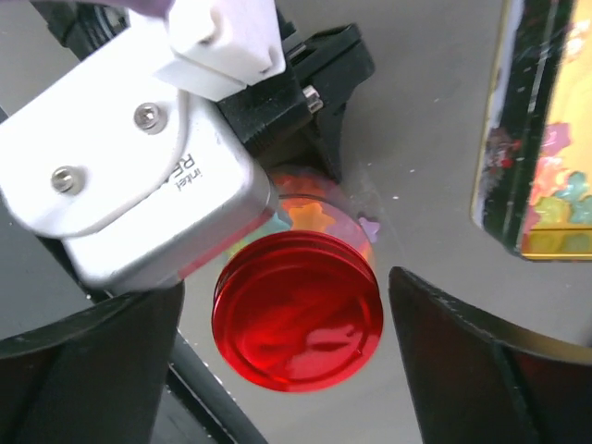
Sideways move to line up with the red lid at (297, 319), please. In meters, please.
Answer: 0.004 to the right
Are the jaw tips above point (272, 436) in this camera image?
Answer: yes
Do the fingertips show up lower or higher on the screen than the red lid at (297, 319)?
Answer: higher
